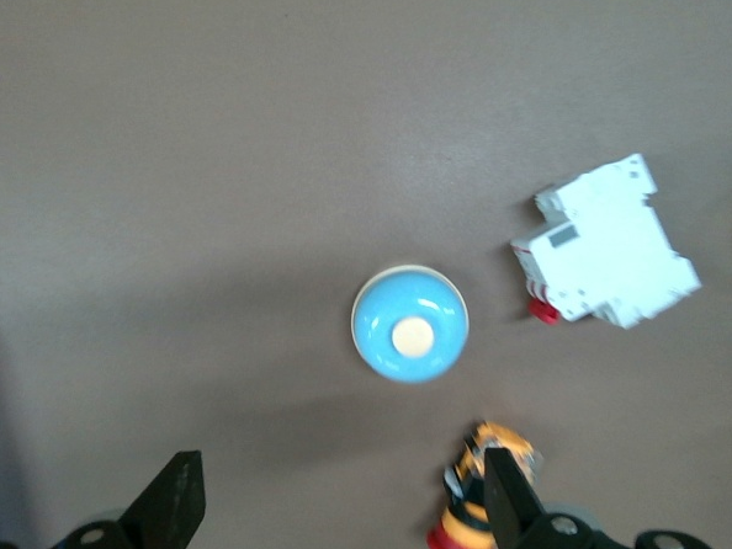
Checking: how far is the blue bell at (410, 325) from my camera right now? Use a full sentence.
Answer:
The blue bell at (410, 325) sits 23.1 centimetres from the camera.
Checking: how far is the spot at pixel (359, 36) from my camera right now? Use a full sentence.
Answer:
The spot at pixel (359, 36) sits 25.5 centimetres from the camera.
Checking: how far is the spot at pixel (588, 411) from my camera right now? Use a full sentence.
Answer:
The spot at pixel (588, 411) sits 27.2 centimetres from the camera.
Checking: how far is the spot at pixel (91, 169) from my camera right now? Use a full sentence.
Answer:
The spot at pixel (91, 169) sits 26.7 centimetres from the camera.
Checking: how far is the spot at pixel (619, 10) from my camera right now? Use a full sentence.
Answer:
The spot at pixel (619, 10) sits 24.9 centimetres from the camera.
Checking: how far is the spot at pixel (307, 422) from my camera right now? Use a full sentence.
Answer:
The spot at pixel (307, 422) sits 27.8 centimetres from the camera.
